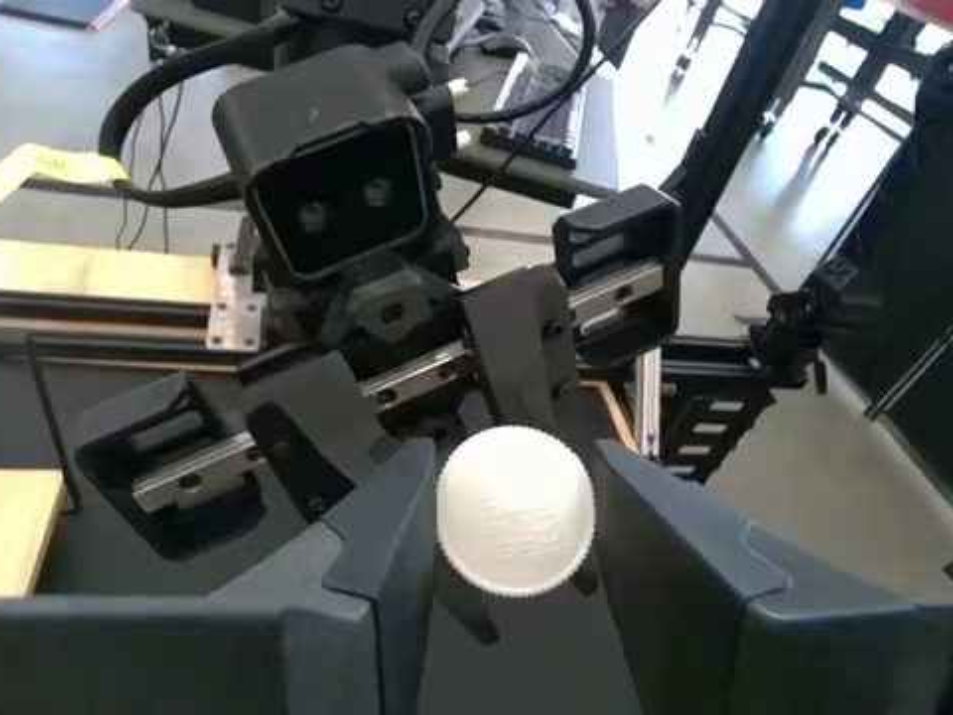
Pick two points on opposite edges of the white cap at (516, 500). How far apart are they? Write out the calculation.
Real size: about 2.5 cm
Edges: (516, 426), (516, 596)
Size in pixels = 596 - 426 = 170 px
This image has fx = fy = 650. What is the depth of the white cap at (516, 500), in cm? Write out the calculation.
Distance = focal length * real size / size in pixels = 650 * 2.5 / 170 = 9.6 cm
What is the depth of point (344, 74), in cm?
15.6
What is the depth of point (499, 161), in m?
0.993
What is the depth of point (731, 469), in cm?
184.3
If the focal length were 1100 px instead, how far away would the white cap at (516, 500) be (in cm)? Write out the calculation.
Distance = focal length * real size / size in pixels = 1100 * 2.5 / 170 = 16.2 cm
